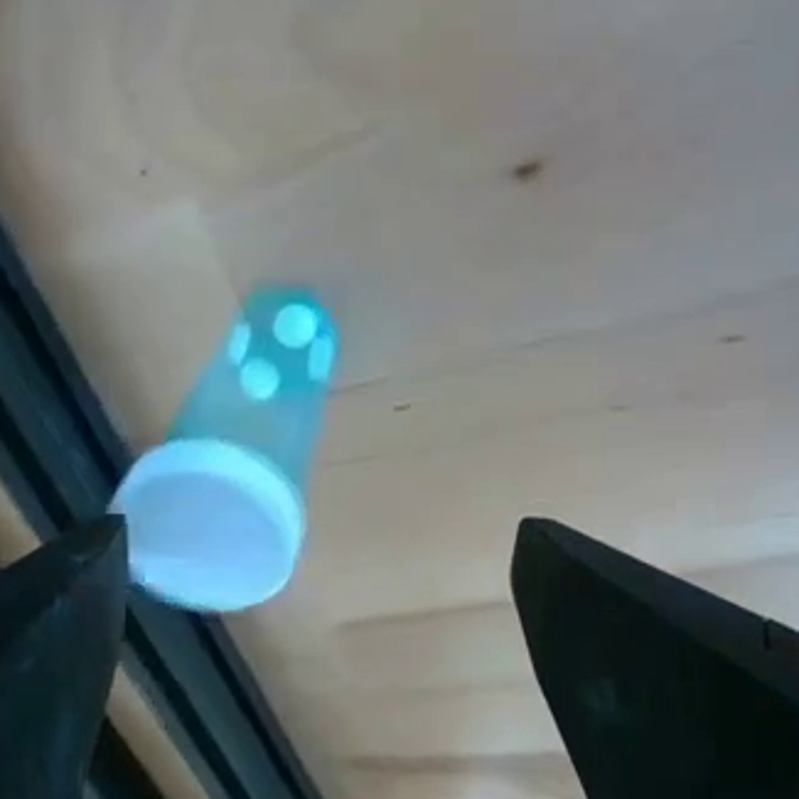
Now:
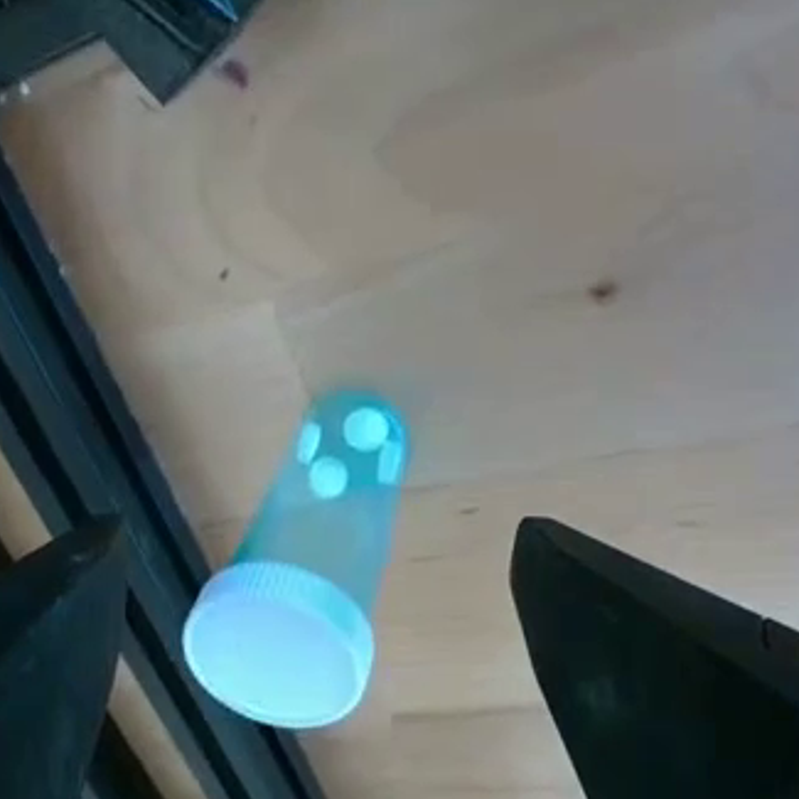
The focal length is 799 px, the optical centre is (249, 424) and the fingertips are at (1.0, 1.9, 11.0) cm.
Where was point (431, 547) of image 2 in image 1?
[365, 446]
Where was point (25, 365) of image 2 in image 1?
out of view
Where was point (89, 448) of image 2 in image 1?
[18, 365]
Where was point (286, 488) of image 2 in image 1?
[218, 392]
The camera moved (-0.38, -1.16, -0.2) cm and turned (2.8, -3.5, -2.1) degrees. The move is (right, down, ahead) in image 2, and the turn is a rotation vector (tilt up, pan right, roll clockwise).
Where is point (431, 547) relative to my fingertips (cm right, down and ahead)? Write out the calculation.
In image 1: (365, 446)
Lens distortion: small
With the camera's turn undone = (365, 446) rotated by (-2.8, 3.5, 2.1) degrees = (414, 491)
Disparity in y = 491 - 547 = -56 px
Pixels from centre = 491 - 424 = 67 px
Depth = (focal length × move down - pixels from centre × move ahead) / disparity = (799 × (-1.16) - 67 × (-0.2)) / (-56) = (-926.84 - (-13.4)) / (-56) = -913.44 / (-56) = 16.3 cm
Right of the camera = (x - centre x) × depth / focal length = (431 - 249) × 16.3 / 799 = 3.7 cm
Down from the camera = (y - centre y) × depth / focal length = (547 - 424) × 16.3 / 799 = 2.5 cm
Offset = (right, down, depth) - fingertips = (3.7, 2.5, 16.3) - (1.0, 1.9, 11.0) = (2.7, 0.6, 5.3) cm
Between the fingers? no
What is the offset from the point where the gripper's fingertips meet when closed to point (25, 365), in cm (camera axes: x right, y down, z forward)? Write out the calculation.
In image 1: out of view, so can't triangulate
Depth by eye ≈ 15.2 cm
Right of the camera = (x - centre x) × depth / focal length = (25 - 249) × 15.2 / 799 = -4.3 cm
Down from the camera = (y - centre y) × depth / focal length = (365 - 424) × 15.2 / 799 = -1.1 cm
Offset = (right, down, depth) - fingertips = (-4.3, -1.1, 15.2) - (1.0, 1.9, 11.0) = (-5.3, -3.0, 4.2) cm
Between the fingers? no
